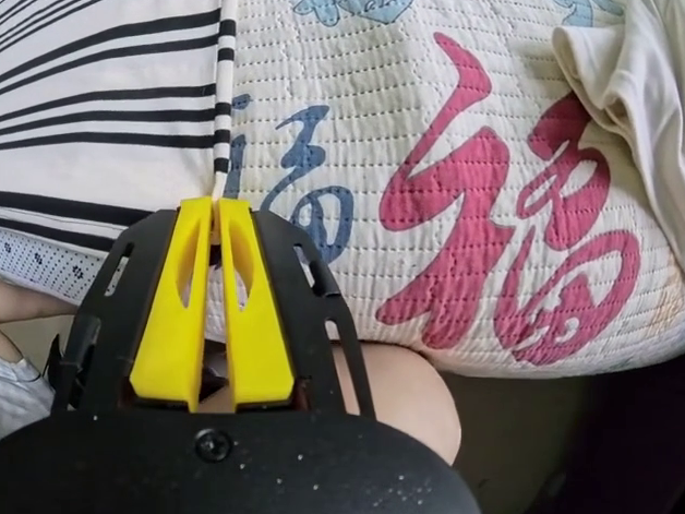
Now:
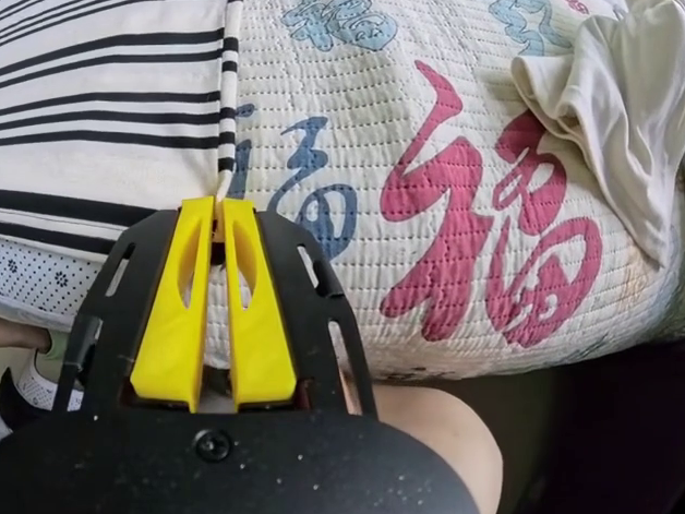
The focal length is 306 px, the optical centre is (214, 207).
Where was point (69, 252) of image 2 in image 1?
[80, 249]
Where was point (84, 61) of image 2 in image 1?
[88, 57]
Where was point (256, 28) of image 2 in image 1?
[256, 4]
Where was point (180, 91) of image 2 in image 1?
[176, 85]
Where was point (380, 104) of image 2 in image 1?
[388, 89]
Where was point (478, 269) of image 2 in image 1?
[489, 285]
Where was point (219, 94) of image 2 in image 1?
[215, 87]
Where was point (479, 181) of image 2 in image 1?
[502, 183]
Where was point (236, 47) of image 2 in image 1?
[233, 30]
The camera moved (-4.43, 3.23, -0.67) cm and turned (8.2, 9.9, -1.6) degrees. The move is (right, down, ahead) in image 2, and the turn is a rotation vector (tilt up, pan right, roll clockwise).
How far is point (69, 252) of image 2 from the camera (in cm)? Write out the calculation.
Same point in image 1: (80, 249)
Lens distortion: too large to triangulate
Depth ≈ 23.1 cm
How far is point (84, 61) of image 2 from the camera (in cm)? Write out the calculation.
Same point in image 1: (88, 57)
Lens distortion: too large to triangulate
Depth ≈ 29.4 cm
